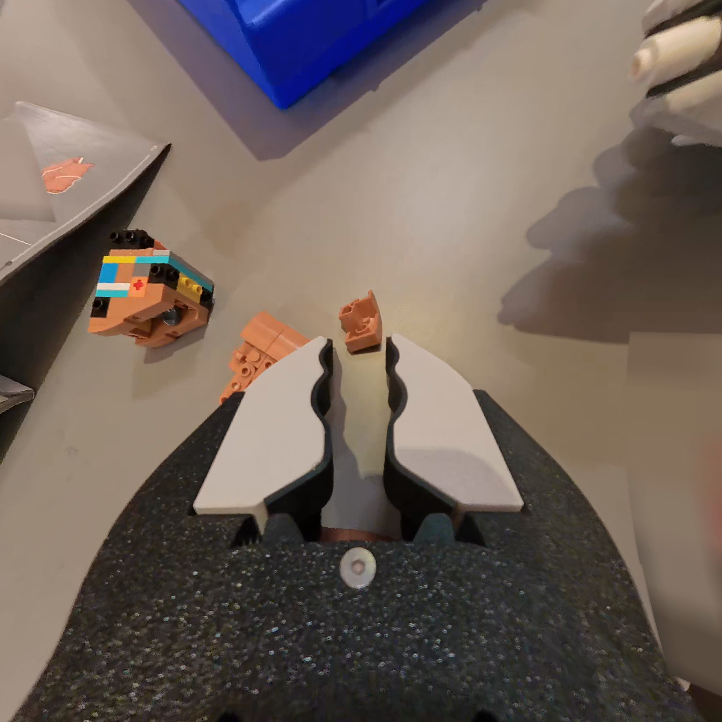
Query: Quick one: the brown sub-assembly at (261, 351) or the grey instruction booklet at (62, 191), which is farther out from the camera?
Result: The grey instruction booklet.
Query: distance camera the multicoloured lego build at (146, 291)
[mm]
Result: 131 mm.
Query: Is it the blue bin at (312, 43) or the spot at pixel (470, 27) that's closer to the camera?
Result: The blue bin at (312, 43).
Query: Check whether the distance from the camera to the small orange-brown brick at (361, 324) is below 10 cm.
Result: No.
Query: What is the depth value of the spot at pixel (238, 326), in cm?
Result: 16.0 cm.
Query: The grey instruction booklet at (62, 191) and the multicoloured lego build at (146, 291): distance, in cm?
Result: 10.7 cm.
